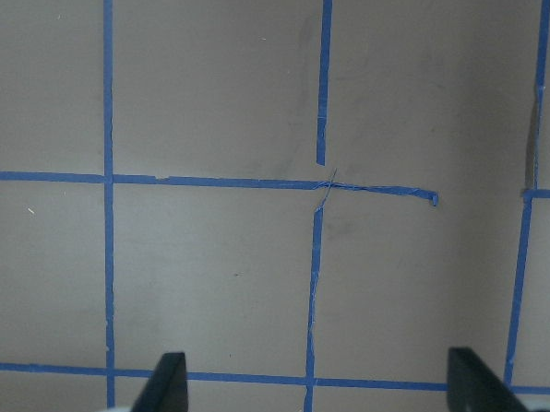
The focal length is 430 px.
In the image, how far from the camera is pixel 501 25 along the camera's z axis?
465mm

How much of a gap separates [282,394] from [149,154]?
1.077 feet

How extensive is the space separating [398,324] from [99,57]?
464 millimetres

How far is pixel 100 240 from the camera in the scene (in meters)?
0.510

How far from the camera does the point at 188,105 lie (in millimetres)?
489

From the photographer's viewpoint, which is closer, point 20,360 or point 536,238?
point 536,238

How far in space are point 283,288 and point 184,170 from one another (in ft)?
0.591

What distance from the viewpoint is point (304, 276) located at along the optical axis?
1.656 feet

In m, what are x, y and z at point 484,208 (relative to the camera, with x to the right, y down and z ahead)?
(0.240, 0.003, 0.487)

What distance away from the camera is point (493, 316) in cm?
50.0

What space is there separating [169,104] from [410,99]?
0.272 meters

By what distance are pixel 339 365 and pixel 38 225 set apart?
1.298 feet

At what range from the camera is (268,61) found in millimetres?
480

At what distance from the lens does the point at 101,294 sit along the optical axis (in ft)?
1.695

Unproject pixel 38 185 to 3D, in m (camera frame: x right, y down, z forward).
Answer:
(-0.278, -0.024, 0.506)

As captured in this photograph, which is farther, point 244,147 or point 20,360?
point 20,360

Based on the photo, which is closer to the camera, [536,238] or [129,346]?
[536,238]

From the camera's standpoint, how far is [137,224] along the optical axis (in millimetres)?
506

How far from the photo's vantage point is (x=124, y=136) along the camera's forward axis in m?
0.496

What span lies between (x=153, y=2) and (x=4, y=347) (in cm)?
45.1

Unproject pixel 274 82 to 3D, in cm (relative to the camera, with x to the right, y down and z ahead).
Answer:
(-0.1, -13.9, 48.2)
